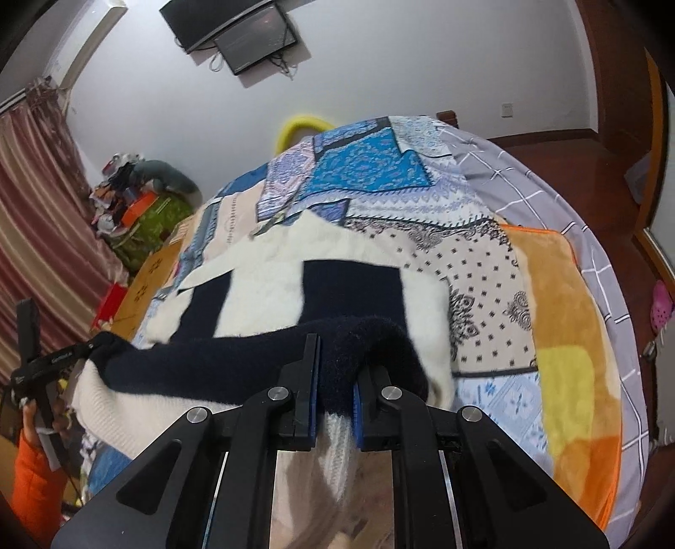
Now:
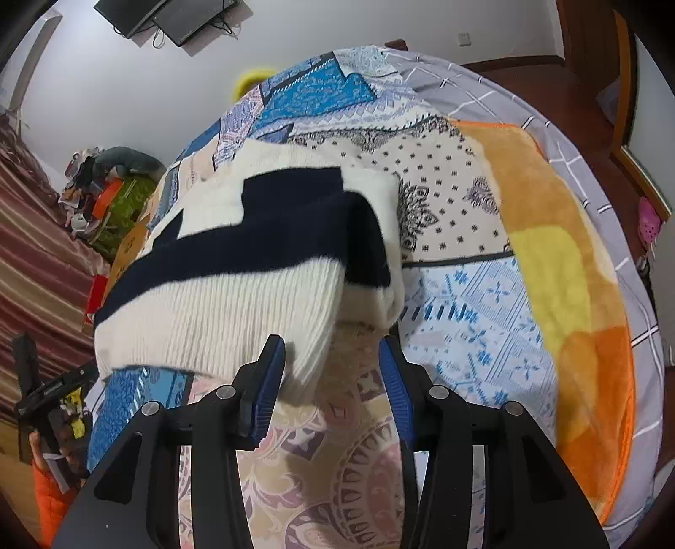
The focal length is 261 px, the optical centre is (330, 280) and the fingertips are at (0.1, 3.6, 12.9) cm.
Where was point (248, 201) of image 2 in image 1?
[309, 290]
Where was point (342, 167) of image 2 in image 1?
[400, 268]
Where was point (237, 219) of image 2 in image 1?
[296, 308]
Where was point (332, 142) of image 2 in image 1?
[390, 234]
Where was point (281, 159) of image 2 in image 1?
[340, 246]
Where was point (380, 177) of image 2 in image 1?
[435, 285]
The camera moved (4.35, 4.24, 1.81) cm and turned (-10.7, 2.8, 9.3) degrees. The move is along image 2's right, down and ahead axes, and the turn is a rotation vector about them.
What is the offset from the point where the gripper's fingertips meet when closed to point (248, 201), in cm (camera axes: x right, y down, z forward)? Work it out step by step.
In image 1: (309, 290)
Lens distortion: too large to triangulate
Estimated depth ~ 23.3 cm
Right of the camera ~ -7.8 cm
Down from the camera ~ -7.6 cm
From the fingertips = (right, down, depth) - fingertips = (-7.8, -7.6, 23.3) - (0.1, 3.6, 12.9) = (-7.9, -11.2, 10.4) cm
Between the fingers? no
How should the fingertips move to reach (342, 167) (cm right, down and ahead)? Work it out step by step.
In image 1: (400, 268)
Lens distortion: too large to triangulate
Estimated depth ~ 24.6 cm
Right of the camera ~ 1.2 cm
Down from the camera ~ -11.5 cm
From the fingertips = (right, down, depth) - fingertips = (1.2, -11.5, 24.6) - (0.1, 3.6, 12.9) = (1.1, -15.1, 11.7) cm
Between the fingers? no
